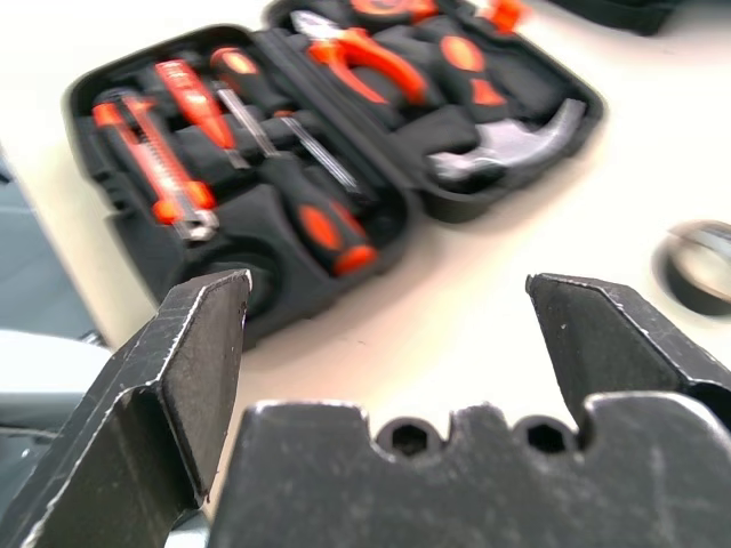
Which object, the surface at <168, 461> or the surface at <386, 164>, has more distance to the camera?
The surface at <386, 164>
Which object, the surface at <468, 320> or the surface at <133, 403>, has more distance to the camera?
The surface at <468, 320>
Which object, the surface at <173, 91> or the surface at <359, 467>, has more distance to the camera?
The surface at <173, 91>
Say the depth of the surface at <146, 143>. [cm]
27.6 cm
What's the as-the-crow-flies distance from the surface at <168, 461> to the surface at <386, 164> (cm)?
21.7 cm
